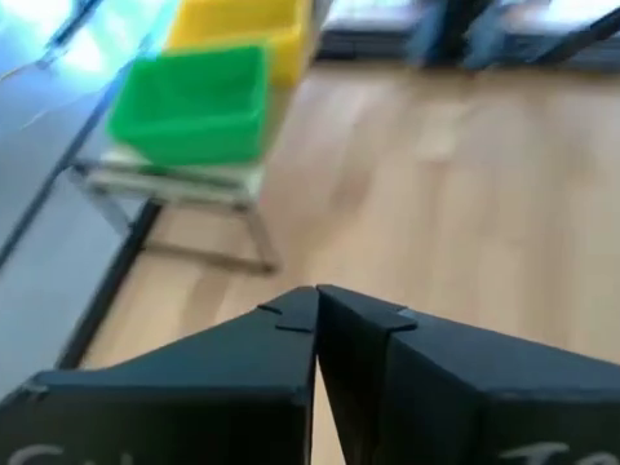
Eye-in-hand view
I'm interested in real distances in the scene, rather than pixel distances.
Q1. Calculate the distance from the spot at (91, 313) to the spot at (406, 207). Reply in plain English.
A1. The segment joining the spot at (91, 313) and the spot at (406, 207) has a length of 437 mm.

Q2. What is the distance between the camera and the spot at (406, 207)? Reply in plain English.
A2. The distance from the camera to the spot at (406, 207) comes out to 565 mm.

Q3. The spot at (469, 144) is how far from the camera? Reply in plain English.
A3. The z-distance from the camera to the spot at (469, 144) is 612 mm.

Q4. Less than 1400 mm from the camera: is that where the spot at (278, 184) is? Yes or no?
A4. Yes.

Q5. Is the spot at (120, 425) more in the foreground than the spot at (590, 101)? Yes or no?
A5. Yes.

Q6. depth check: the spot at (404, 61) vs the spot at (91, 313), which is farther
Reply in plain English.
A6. Of the spot at (404, 61) and the spot at (91, 313), the one farther from the camera is the spot at (404, 61).

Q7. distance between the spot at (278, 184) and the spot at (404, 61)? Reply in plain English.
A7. The spot at (278, 184) and the spot at (404, 61) are 327 mm apart.

